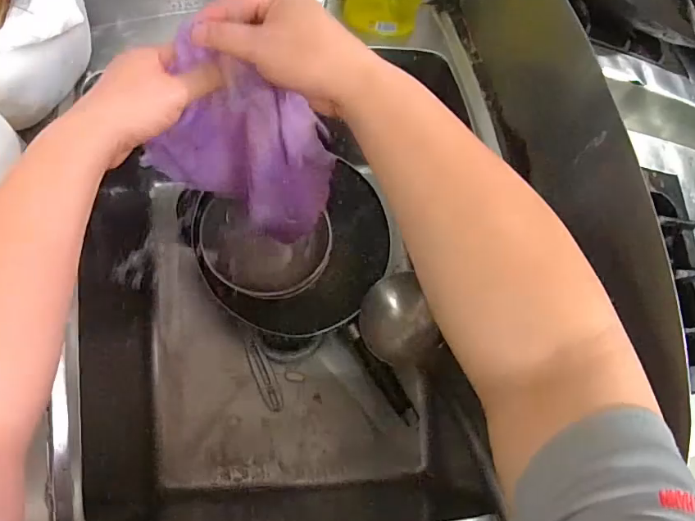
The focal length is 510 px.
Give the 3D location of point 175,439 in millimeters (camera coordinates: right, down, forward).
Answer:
(-243, 260, 668)

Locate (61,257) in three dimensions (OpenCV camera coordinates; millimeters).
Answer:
(-165, -6, 262)

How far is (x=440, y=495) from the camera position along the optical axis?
696 mm

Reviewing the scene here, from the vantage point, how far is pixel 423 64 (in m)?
0.59

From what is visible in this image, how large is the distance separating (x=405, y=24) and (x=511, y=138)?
0.18m

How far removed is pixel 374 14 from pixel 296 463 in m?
0.61

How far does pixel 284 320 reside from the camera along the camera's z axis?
720 millimetres

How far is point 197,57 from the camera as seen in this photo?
0.34 metres

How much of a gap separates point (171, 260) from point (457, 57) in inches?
19.97

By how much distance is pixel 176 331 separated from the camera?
2.345ft

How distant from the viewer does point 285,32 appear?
313 millimetres

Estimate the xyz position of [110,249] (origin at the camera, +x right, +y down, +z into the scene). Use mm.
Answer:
(-349, -23, 693)

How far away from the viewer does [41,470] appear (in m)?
0.35

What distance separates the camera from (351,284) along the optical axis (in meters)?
0.73

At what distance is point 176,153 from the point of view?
16.08 inches
